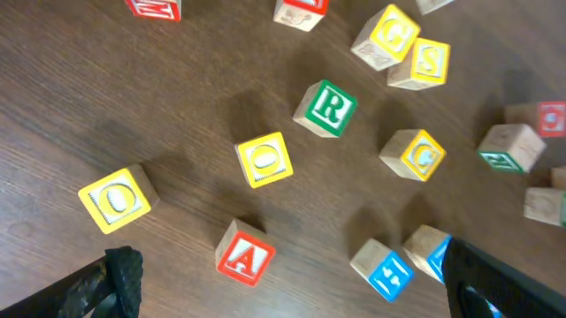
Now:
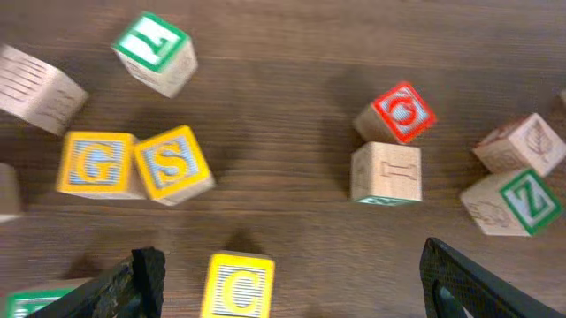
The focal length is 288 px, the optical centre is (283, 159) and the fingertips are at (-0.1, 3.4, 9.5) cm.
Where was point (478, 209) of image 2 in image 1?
[535, 200]
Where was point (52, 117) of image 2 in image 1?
out of view
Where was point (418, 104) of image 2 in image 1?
[563, 120]
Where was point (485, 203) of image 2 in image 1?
[545, 199]
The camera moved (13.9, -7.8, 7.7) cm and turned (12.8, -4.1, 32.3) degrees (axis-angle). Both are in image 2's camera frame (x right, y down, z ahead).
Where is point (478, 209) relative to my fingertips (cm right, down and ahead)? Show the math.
Same point in image 1: (535, 200)
Lens distortion: small
With the camera's turn undone = (535, 200) rotated by (-12.8, 4.1, -32.3) degrees = (573, 109)
Disparity in y = 109 - 209 = -100 px
Pixels from centre = 109 - 159 = -50 px
Depth = (focal length * move down - pixels from centre * move ahead) / disparity = (288 * (-7.8) - (-50) * 7.7) / (-100) = (-2246.4 - (-385)) / (-100) = -1861.4 / (-100) = 18.6 cm
Right of the camera ~ 12.8 cm
Down from the camera ~ 3.3 cm
From the fingertips = (right, down, depth) - fingertips = (12.8, 3.3, 18.6) - (-0.1, 3.4, 9.5) = (12.9, -0.1, 9.1) cm
Between the fingers? no
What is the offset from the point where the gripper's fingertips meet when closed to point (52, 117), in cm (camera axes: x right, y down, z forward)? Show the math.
Same point in image 1: out of view, so can't triangulate
Depth ~ 15.9 cm
Right of the camera = (x - centre x) * depth / focal length = (52 - 283) * 15.9 / 288 = -12.8 cm
Down from the camera = (y - centre y) * depth / focal length = (117 - 159) * 15.9 / 288 = -2.3 cm
From the fingertips = (right, down, depth) - fingertips = (-12.8, -2.3, 15.9) - (-0.1, 3.4, 9.5) = (-12.7, -5.7, 6.4) cm
Between the fingers? no
